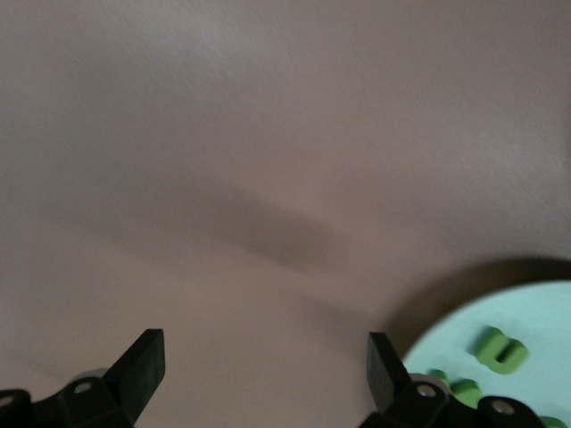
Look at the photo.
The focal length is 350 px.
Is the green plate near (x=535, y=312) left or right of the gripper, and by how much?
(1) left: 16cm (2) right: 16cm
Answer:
2
